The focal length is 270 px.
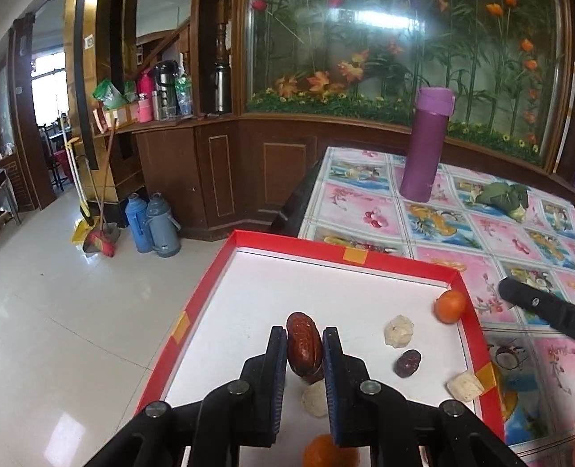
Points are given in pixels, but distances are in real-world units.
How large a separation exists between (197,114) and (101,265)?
1.122m

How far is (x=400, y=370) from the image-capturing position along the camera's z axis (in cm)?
18.4

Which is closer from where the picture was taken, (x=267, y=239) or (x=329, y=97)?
(x=267, y=239)

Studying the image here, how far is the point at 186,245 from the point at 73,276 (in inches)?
33.51

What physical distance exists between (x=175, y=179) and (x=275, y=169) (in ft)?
1.880

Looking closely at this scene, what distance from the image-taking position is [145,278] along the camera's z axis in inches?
55.37

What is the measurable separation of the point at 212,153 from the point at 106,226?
1.012 m

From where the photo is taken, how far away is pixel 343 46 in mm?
1110

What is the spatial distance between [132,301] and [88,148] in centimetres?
118.9

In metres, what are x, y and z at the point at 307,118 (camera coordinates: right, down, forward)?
(0.090, -0.572, 1.277)

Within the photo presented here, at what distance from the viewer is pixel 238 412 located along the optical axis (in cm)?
6.8

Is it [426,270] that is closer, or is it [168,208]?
[426,270]

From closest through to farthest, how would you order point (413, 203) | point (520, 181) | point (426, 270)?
1. point (426, 270)
2. point (413, 203)
3. point (520, 181)

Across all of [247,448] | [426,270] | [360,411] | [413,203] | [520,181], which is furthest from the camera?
[520,181]

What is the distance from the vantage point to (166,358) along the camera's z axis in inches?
6.85

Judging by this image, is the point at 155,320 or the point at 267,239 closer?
the point at 267,239

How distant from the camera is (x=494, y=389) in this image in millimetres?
146

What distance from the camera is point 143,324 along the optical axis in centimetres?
114.3

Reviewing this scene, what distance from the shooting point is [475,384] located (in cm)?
15.5

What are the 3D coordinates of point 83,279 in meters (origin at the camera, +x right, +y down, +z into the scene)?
(-1.315, 0.248, 1.388)

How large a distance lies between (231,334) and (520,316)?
340 millimetres

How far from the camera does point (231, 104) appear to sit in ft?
4.443

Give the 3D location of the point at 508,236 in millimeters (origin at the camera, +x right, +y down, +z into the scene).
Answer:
(409, -7, 391)
